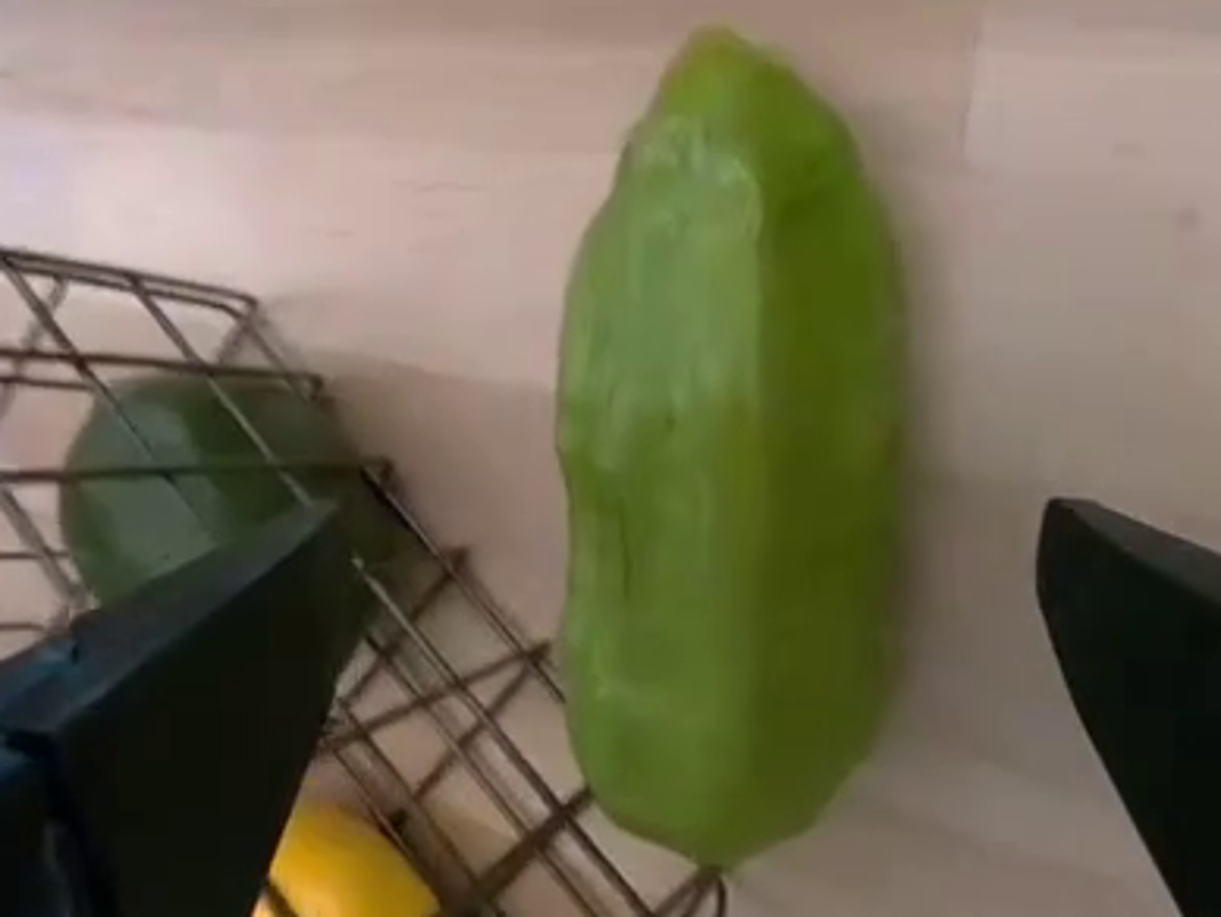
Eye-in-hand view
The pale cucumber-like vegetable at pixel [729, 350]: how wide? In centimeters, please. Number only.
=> 5.0
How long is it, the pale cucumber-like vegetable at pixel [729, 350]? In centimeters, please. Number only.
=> 12.4
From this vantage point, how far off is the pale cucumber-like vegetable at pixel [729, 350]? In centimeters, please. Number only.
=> 13.8
